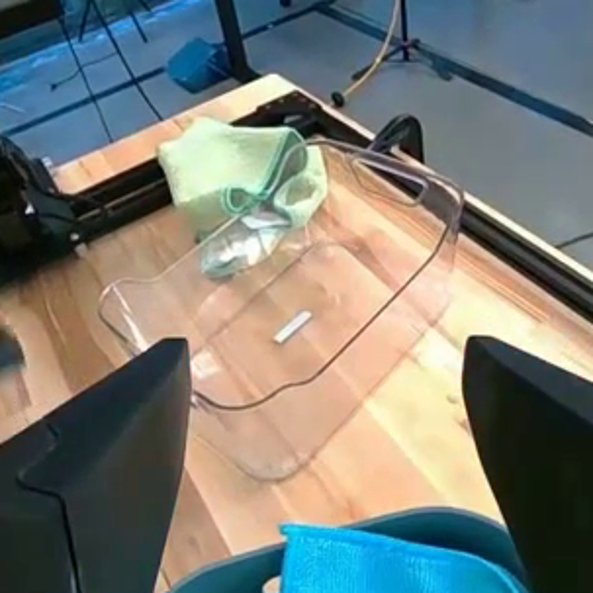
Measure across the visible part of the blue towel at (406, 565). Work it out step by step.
Actual size: about 9.2 cm
Edges: (282, 565), (496, 565)
Apparent size = 496 - 282 = 214 px
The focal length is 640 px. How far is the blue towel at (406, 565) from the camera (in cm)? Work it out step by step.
Depth = focal length * actual size / apparent size = 640 * 9.2 / 214 = 27.5 cm
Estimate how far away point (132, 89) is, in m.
3.012
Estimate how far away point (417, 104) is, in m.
2.451
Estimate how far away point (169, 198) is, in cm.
72.3
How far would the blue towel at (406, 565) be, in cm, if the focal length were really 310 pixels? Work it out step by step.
Depth = focal length * actual size / apparent size = 310 * 9.2 / 214 = 13.3 cm
